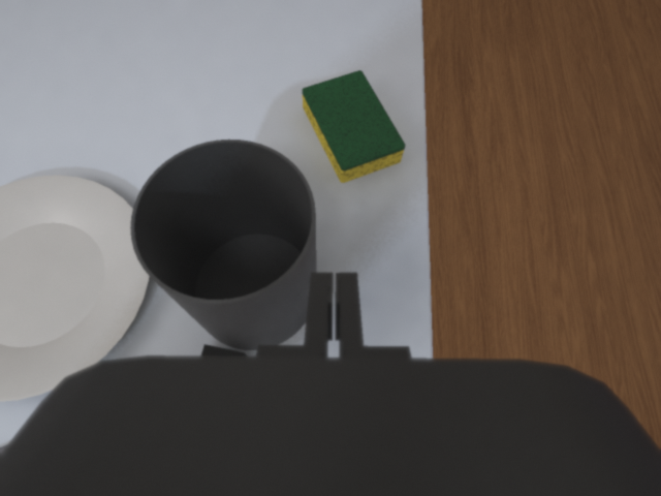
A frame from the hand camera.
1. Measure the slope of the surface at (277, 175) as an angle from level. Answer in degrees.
90
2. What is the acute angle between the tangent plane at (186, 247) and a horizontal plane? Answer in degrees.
90
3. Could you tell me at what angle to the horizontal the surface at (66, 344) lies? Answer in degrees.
22
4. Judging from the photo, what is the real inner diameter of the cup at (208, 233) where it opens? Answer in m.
0.095
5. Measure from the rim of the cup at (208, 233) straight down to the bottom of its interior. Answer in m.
0.128
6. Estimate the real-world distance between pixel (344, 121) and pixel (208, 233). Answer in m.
0.155
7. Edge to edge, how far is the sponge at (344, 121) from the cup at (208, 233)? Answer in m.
0.071
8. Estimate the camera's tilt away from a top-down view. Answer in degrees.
23
